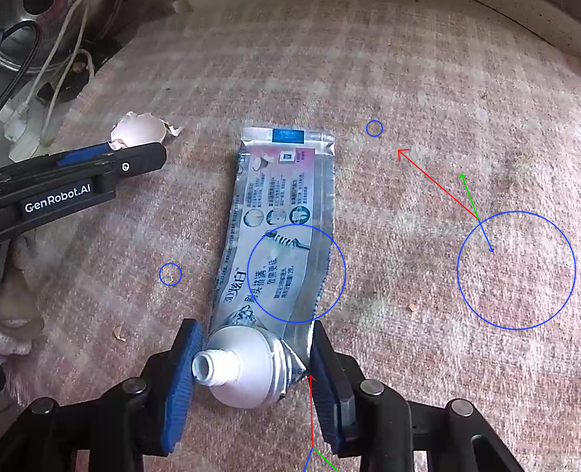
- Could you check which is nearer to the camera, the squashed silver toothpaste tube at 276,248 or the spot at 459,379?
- the spot at 459,379
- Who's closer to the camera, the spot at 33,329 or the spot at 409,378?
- the spot at 409,378
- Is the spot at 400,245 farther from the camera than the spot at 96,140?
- no
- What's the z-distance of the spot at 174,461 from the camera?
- 11.6 cm
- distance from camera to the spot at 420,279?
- 13.2 cm
